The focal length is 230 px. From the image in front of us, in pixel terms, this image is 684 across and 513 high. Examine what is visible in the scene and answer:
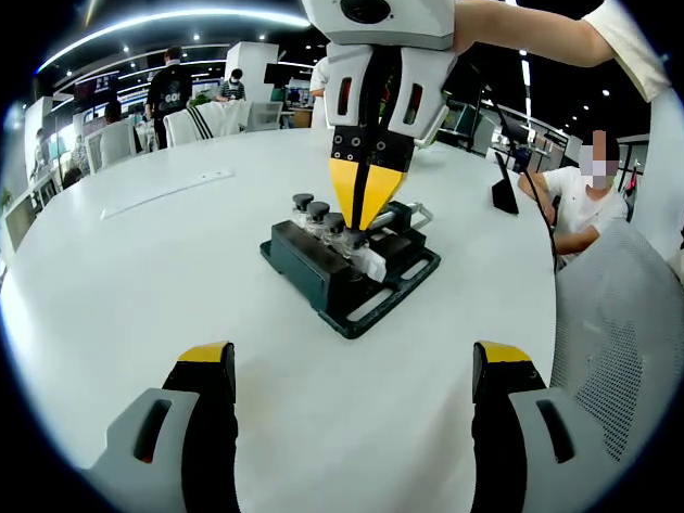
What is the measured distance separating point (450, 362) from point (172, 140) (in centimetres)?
113.9

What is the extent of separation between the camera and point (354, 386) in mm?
135

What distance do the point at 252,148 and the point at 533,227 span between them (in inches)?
33.72

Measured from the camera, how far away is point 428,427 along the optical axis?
11.0 cm

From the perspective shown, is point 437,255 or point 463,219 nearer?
point 437,255

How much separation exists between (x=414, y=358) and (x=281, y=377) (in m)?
0.097

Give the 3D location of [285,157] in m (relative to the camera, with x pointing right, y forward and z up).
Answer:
(-0.156, 0.566, 0.264)

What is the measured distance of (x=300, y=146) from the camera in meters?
0.700

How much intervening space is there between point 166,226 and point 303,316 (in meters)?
0.245

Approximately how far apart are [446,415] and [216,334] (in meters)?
0.176

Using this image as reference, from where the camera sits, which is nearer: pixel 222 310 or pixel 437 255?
pixel 222 310

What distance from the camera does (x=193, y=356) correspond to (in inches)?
3.18

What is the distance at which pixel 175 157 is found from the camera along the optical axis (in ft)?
1.802

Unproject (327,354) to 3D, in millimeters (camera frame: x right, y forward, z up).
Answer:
(-11, 154, -70)

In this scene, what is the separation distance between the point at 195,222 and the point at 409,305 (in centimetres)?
28.6

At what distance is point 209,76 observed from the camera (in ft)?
11.907

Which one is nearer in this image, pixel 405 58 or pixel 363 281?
pixel 405 58

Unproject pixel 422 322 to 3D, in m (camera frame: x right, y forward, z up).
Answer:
(0.069, 0.184, -0.058)

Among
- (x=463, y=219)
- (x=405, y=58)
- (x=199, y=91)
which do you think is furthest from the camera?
(x=199, y=91)

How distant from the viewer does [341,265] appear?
16.4cm

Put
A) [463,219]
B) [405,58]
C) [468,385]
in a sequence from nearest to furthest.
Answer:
[405,58]
[468,385]
[463,219]

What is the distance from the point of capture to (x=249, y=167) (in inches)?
18.69

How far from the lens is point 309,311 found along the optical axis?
0.184 metres
